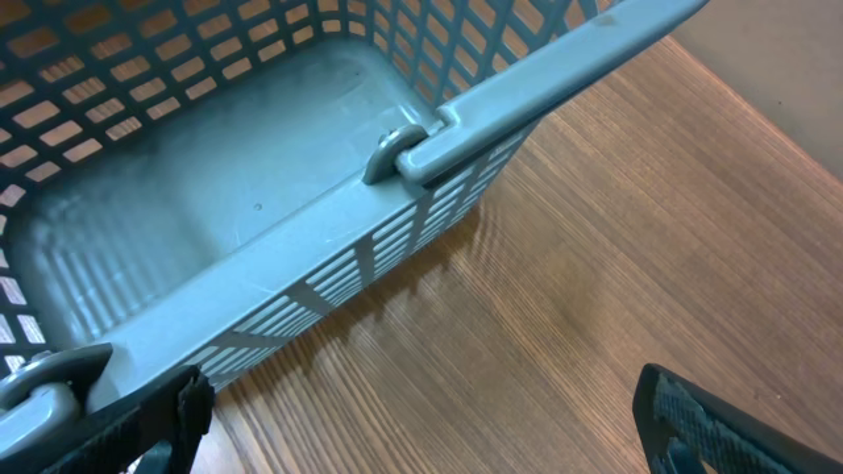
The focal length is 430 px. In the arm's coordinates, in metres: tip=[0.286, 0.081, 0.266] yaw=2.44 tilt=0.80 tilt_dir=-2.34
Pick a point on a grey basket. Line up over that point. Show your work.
Grey basket: at (239, 211)
Where the gripper would land: (397, 390)
Error right in the image ≈ -0.142 m
Error up in the image ≈ 0.147 m
Image right, in the arm's axes = (cos(yaw), sin(yaw)) = (cos(2.44), sin(2.44)) = (-0.764, 0.645)
Image up, in the arm's axes = (-sin(yaw), cos(yaw)) = (-0.645, -0.764)
Move = error right × image right + error up × image up = -0.142 × (-0.764, 0.645) + 0.147 × (-0.645, -0.764) = (0.014, -0.204) m
Target = tip + move = (0.286, 0.081) + (0.014, -0.204) = (0.300, -0.123) m
Length of the move = √(0.014² + (-0.204)²) = 0.204 m
Lined up before the move (within 0.02 m)? 0.204 ≥ 0.02, so no
